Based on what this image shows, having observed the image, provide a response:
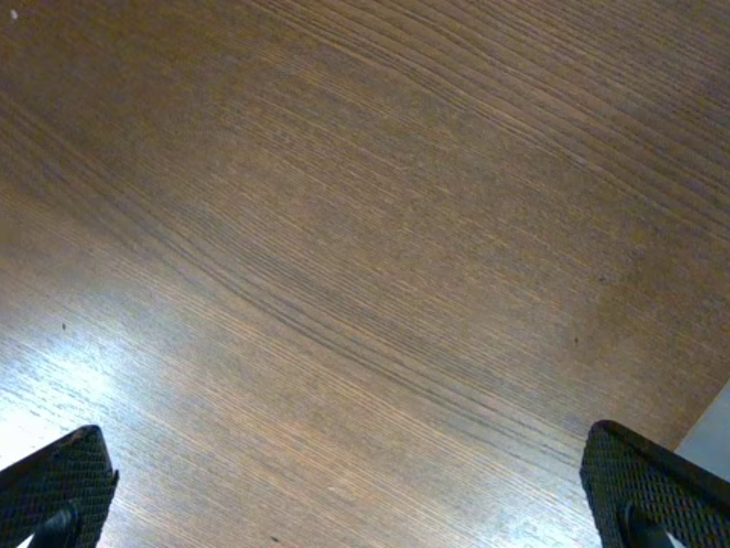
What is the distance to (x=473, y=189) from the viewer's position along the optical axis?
0.288m

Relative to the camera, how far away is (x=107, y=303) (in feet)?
1.081

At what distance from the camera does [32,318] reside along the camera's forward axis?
33.9 centimetres

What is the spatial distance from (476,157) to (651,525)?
233mm

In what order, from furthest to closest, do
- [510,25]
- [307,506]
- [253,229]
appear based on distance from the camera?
[307,506]
[253,229]
[510,25]

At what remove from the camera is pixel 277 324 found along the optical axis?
0.317m

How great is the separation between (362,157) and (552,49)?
119mm

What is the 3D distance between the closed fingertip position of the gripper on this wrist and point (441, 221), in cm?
21.4

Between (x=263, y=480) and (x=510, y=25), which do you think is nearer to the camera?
(x=510, y=25)

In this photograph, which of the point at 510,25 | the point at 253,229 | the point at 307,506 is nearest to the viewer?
the point at 510,25

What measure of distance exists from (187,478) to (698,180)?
37.2 cm

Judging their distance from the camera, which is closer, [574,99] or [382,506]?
[574,99]

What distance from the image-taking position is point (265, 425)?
329mm

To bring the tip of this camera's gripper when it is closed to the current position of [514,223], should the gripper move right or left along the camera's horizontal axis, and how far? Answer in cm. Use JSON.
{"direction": "right", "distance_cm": 9.0}

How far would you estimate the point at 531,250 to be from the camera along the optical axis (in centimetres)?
29.0

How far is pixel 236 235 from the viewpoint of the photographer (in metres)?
0.310

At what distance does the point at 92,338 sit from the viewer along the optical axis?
336mm

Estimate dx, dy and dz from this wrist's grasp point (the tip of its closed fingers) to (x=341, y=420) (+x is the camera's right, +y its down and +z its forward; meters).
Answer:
(-0.012, 0.062, 0.227)

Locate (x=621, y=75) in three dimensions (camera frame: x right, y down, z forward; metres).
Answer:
(0.139, -0.108, 0.269)

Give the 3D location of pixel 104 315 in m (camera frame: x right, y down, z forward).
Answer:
(-0.178, 0.029, 0.331)

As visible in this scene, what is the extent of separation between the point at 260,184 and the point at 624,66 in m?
0.215

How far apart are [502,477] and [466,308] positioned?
0.113 meters

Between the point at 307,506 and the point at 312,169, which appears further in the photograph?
the point at 307,506

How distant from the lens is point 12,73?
1.023ft

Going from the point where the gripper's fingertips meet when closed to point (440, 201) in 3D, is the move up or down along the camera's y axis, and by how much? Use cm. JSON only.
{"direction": "up", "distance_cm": 7.6}

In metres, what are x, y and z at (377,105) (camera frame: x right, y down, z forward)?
(0.007, -0.098, 0.287)

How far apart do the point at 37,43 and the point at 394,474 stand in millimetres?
360
